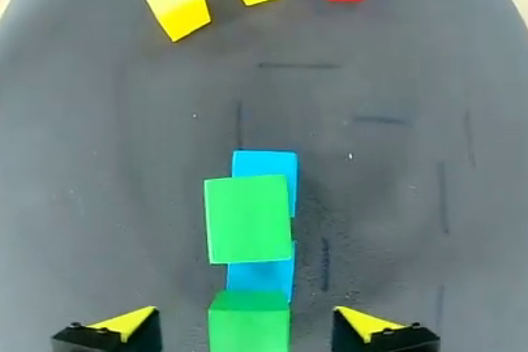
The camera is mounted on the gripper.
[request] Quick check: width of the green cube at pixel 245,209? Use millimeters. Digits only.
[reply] 29
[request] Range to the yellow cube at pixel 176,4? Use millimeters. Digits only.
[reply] 128
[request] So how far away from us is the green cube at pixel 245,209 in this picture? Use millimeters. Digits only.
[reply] 93
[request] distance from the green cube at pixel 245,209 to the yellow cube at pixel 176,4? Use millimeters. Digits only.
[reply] 139
